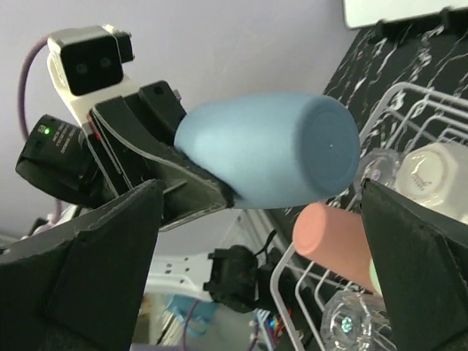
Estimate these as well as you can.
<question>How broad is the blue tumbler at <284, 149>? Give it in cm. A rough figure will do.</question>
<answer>6 cm</answer>
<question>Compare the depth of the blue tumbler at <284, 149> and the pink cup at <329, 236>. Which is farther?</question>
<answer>The pink cup</answer>
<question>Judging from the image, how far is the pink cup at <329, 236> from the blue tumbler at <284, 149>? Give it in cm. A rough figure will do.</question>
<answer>22 cm</answer>
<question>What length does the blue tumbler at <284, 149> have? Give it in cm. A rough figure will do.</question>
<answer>10 cm</answer>
